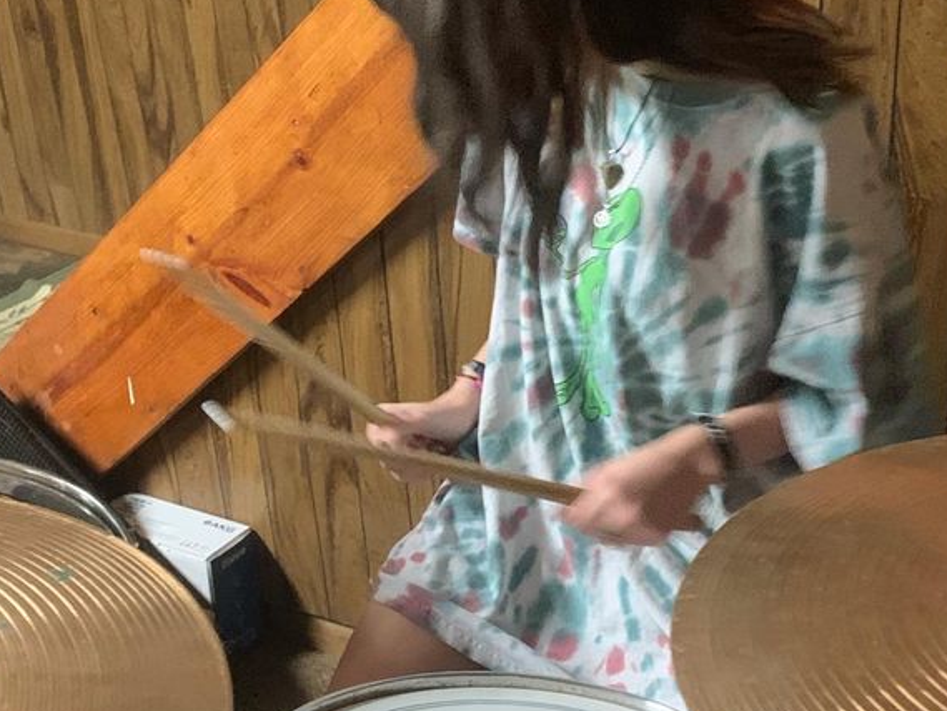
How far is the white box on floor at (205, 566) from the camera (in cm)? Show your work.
Endpoints: (130, 493), (251, 645)
Real size ≈ 26.6 cm
Size in the image = sqrt((251 - 130)^2 + (645 - 493)^2) = 194 px
Focal length ≈ 1340 px
Depth = focal length * real size / size in the image = 1340 * 26.6 / 194 = 183.7 cm
